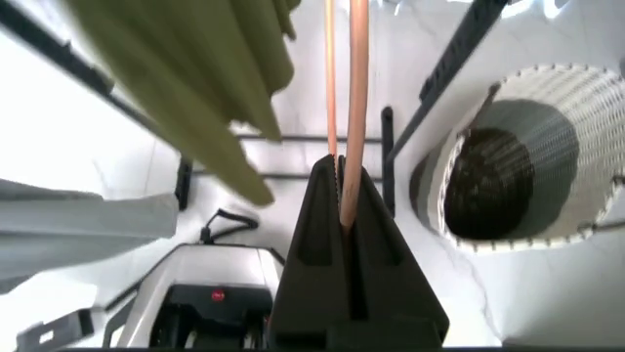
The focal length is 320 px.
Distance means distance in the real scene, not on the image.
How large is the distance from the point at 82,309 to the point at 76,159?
1.750 ft

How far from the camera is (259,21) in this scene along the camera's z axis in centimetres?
48.9

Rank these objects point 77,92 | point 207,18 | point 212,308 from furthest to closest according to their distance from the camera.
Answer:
point 77,92 > point 212,308 > point 207,18

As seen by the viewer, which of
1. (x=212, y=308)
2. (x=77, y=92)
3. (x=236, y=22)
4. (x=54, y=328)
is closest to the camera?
(x=236, y=22)

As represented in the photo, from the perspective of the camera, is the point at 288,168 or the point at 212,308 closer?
the point at 212,308

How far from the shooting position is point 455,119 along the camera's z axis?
112.7 cm

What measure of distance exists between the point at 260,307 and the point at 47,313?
783 mm

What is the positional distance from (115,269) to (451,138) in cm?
111.9

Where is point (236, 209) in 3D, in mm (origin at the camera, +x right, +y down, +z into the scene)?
(-253, 115, 1097)

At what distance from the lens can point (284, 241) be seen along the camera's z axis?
106.2cm

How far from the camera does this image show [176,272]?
2.591 feet

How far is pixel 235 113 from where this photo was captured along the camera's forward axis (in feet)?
1.769

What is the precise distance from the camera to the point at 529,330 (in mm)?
967

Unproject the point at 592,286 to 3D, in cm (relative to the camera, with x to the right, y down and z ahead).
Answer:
(90.1, 34.8, 98.4)

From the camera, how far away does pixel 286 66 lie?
2.043ft

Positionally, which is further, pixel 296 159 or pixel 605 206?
pixel 296 159

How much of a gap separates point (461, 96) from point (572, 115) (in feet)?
1.313

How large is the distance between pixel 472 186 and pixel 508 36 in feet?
2.058

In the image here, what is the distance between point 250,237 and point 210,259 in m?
0.275

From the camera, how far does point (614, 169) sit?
25.40 inches

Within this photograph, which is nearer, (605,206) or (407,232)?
(605,206)

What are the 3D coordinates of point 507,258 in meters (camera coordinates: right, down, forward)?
(0.645, 0.267, 1.013)

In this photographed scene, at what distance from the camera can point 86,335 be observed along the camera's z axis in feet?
3.244
